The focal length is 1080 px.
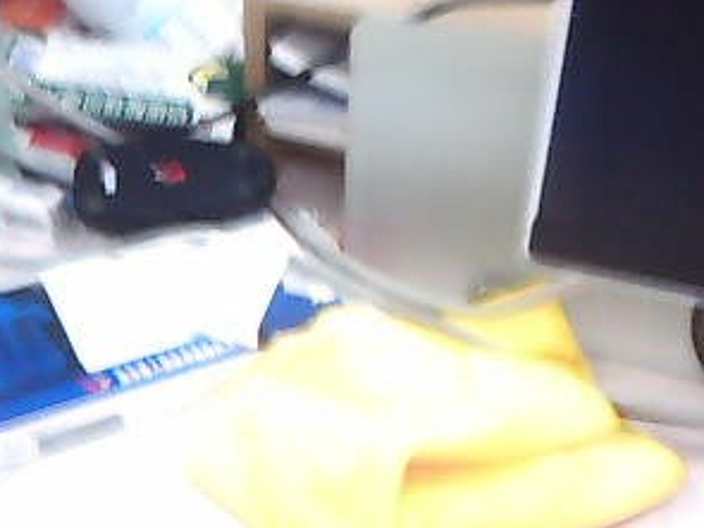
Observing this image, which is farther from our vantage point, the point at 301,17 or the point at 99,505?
the point at 301,17

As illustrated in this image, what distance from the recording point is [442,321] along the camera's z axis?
0.53 m

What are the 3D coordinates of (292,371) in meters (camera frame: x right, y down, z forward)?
(-0.027, 0.048, 0.496)

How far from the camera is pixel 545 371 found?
1.612ft

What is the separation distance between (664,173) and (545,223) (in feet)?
0.12

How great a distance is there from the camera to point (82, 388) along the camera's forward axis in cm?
48.6

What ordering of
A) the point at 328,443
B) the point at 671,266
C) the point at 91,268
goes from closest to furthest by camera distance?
the point at 671,266 → the point at 328,443 → the point at 91,268

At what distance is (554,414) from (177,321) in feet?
0.59

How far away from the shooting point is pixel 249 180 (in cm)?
59.4

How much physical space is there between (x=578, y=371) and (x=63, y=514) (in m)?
0.24

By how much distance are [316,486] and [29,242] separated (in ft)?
0.81

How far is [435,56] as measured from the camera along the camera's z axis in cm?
49.4

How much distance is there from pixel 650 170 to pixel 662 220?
15 millimetres

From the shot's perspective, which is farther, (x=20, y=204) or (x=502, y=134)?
(x=20, y=204)

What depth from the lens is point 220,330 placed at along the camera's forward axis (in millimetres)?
511

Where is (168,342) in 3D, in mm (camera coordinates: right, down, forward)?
(-87, 38, 513)

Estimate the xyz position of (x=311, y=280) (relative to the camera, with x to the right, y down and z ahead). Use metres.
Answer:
(-0.020, 0.008, 0.547)

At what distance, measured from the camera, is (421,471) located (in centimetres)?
44.2

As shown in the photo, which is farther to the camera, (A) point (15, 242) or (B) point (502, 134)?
(A) point (15, 242)

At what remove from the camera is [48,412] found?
0.47m

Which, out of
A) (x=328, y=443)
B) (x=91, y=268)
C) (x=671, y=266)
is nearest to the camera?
(x=671, y=266)

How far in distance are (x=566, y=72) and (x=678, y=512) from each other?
0.26 metres

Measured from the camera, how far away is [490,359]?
50.0 centimetres
